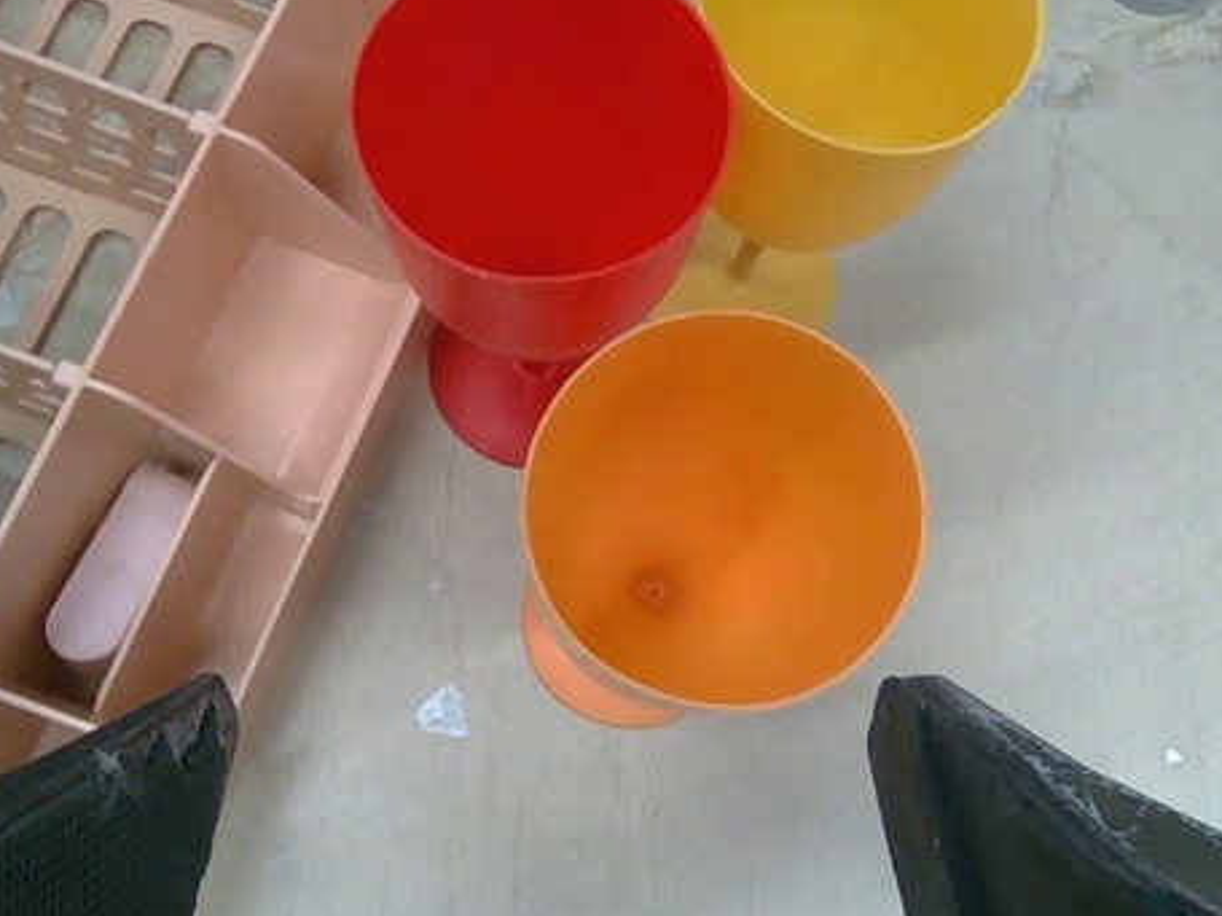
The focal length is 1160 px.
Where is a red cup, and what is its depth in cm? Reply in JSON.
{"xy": [538, 89], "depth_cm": 27.6}
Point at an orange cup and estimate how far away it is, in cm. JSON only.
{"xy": [726, 495], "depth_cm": 30.8}
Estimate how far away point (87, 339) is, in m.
0.390
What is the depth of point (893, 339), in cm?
42.7
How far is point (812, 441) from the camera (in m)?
0.270
